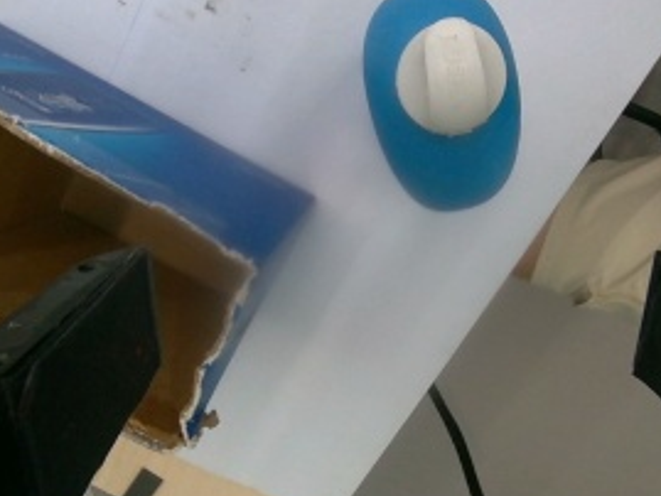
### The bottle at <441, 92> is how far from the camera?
154 millimeters

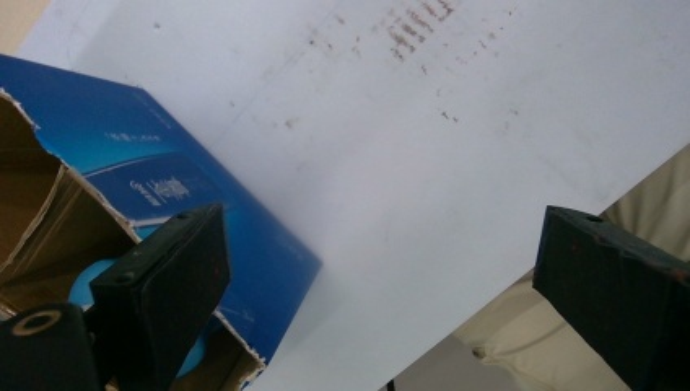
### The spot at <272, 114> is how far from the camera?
336 millimeters

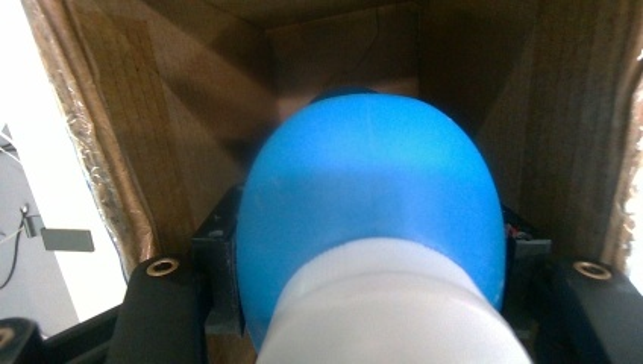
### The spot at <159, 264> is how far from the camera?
70 millimeters

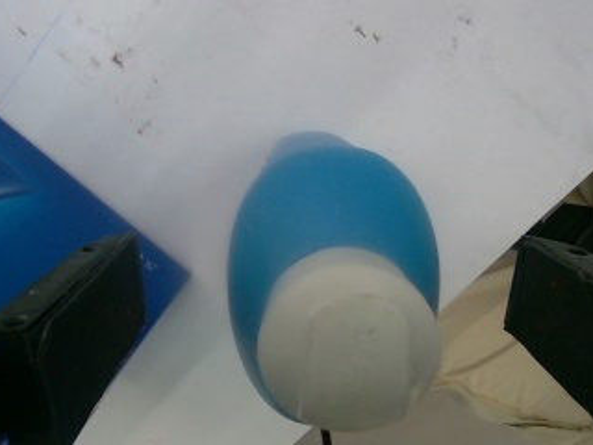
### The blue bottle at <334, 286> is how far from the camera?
65 millimeters

